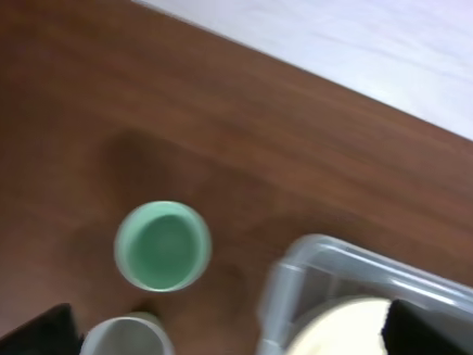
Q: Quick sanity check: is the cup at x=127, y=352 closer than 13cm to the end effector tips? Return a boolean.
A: false
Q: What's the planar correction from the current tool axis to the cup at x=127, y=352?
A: left 11.5cm and down 24.0cm
